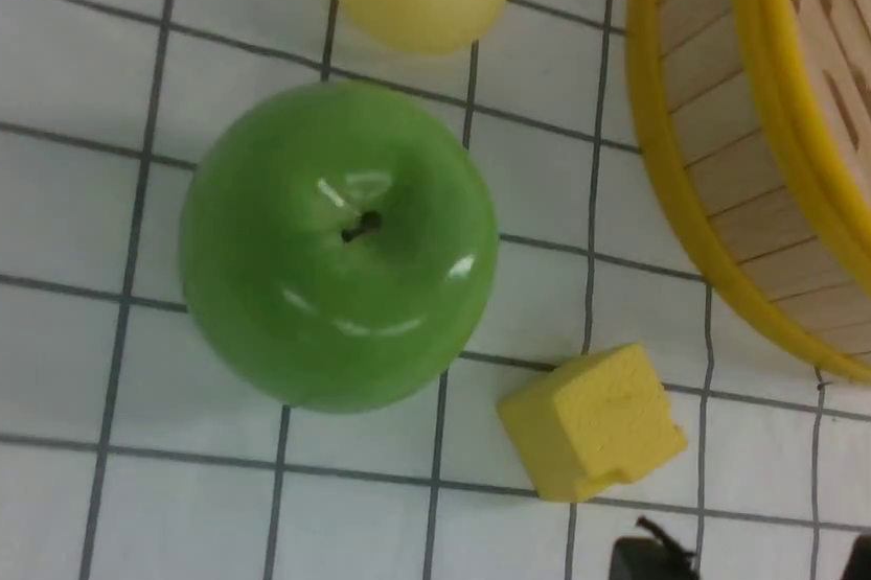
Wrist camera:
To fit around the green apple, the fingers should spread 7.8 cm.
Of the green apple and the basket, the shallower in depth is the green apple.
The actual distance between the green apple seen at (338, 241) and the basket seen at (844, 102) is close to 21.5 cm.
